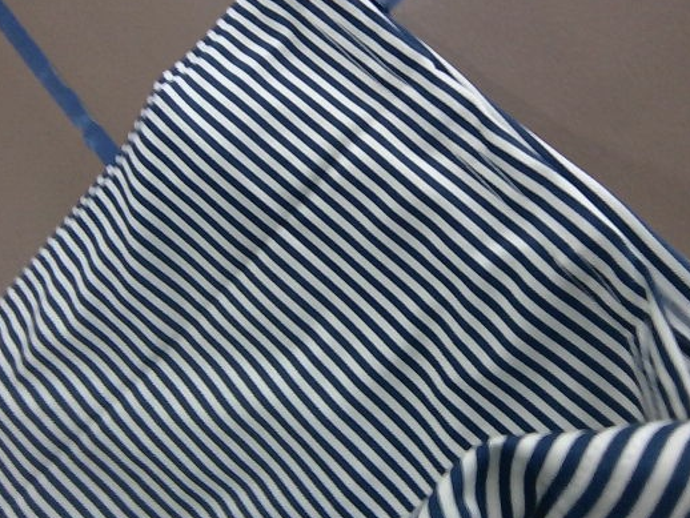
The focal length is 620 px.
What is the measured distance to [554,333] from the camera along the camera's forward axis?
0.721 ft

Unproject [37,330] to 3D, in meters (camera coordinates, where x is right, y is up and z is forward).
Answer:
(-0.136, -0.032, 0.278)

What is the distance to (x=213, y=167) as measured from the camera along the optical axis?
252 millimetres

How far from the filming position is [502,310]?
223 mm

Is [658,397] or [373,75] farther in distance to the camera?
[373,75]

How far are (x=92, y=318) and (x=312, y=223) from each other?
107mm

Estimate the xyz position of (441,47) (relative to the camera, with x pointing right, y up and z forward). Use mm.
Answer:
(37, 82, 235)

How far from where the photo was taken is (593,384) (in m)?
0.218

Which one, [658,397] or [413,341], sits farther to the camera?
[413,341]

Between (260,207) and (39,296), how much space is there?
4.45 inches

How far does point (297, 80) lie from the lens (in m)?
0.252

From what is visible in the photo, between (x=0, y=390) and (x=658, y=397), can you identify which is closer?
(x=658, y=397)

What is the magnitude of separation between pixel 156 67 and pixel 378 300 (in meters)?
0.141

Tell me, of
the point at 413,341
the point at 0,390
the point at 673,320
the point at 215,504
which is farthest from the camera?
the point at 0,390

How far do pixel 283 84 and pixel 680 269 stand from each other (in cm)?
16.4

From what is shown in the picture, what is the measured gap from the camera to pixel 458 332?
0.230m

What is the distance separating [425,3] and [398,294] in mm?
114

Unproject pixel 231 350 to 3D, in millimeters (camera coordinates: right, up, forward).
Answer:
(-47, -38, 256)

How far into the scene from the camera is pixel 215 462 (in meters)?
0.256

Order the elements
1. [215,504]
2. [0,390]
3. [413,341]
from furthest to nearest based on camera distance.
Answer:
[0,390] > [215,504] > [413,341]

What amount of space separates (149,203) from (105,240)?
2.9 centimetres

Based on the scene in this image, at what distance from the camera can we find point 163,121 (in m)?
0.261

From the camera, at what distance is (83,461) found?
27.5cm
